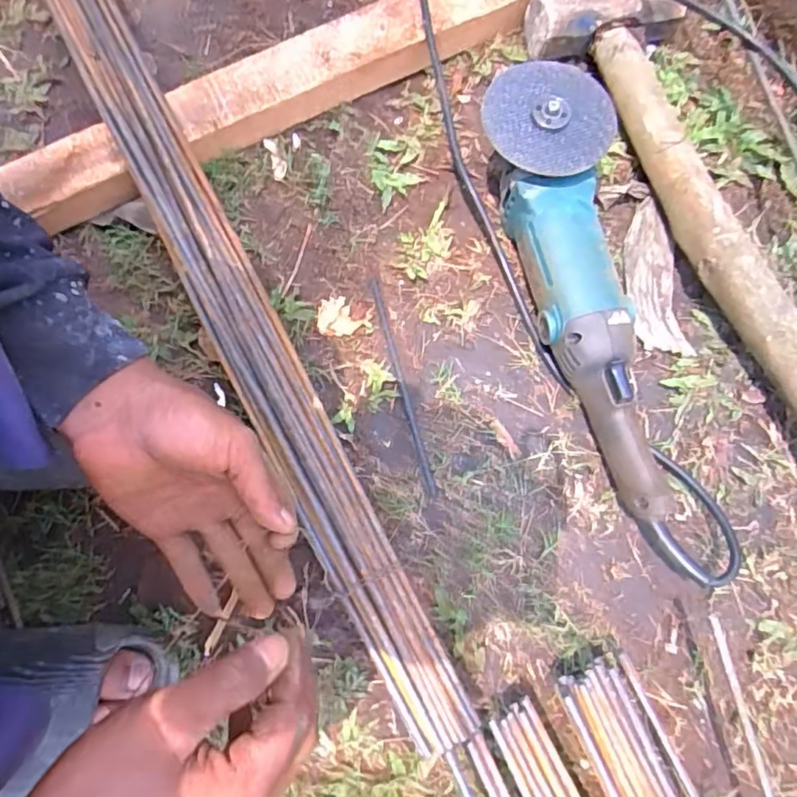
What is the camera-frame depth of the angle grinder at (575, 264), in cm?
44.1
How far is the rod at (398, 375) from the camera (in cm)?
47.0
